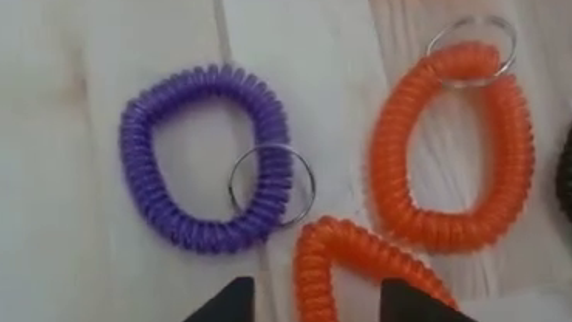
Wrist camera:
**In the image, should the purple spring keychain at (x=209, y=237) move up or down to reach the orange-red coiled keychain at (x=463, y=65)?**
Up

**The purple spring keychain at (x=209, y=237) is the destination. Which way should the orange-red coiled keychain at (x=463, y=65) be pushed: left or right?**
Left

